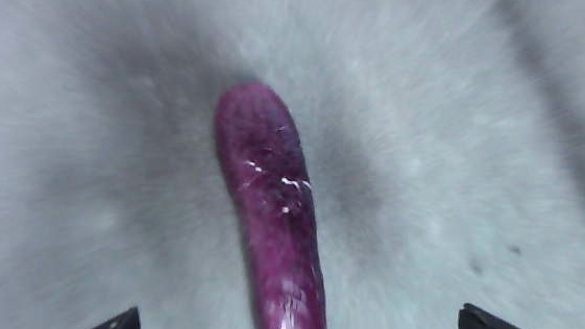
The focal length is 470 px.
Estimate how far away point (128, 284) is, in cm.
22.8
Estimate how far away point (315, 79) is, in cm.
26.5
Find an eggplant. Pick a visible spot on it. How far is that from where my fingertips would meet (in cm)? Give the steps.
Where the fingertips would meet: pixel (300, 322), depth ≈ 13.3 cm
Eggplant: pixel (259, 152), depth ≈ 21.6 cm
Forward = object depth - fingertip depth = 21.6 - 13.3 = 8.3 cm
Right of the fingertips ≈ -1.9 cm
Down from the fingertips ≈ -6.1 cm
Total distance = sqrt(forward^2 + right^2 + down^2) = sqrt(8.3^2 + (-1.9)^2 + (-6.1)^2) = 10.5 cm
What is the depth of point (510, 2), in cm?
29.5
